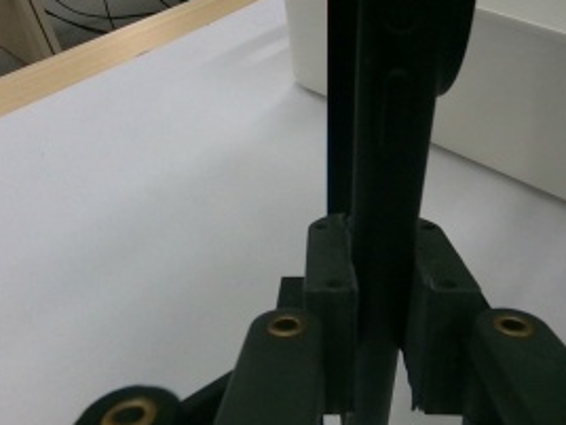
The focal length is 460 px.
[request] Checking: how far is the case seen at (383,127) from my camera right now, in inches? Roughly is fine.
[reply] 3
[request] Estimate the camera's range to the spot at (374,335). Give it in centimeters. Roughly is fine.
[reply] 9
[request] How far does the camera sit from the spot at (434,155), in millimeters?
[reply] 293
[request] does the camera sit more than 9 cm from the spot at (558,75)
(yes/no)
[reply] Yes.
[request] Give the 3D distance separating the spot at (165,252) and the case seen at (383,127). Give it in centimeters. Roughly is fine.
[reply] 20
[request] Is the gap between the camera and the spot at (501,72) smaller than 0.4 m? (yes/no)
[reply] Yes.
